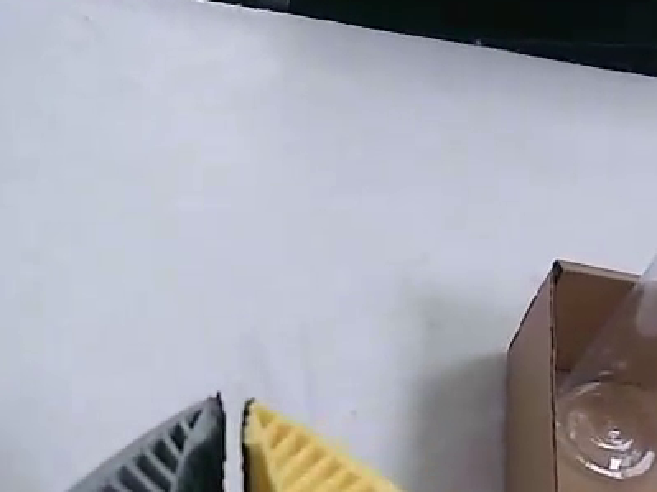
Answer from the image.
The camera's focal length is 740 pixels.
Ranking the spot at pixel (582, 198) and the spot at pixel (458, 305) by depth, the farther comes out as the spot at pixel (582, 198).
In camera coordinates, the spot at pixel (356, 157) has a depth of 35.3 centimetres.
In camera coordinates, the spot at pixel (142, 178) has a depth of 32.6 centimetres.
Between the spot at pixel (93, 417) and the spot at pixel (307, 359), the distance is 7.7 centimetres.
The estimated depth of the spot at pixel (93, 417) from the camera is 24.3 centimetres.
The spot at pixel (307, 359) and the spot at pixel (277, 9) differ in depth, and the closer of them is the spot at pixel (307, 359).
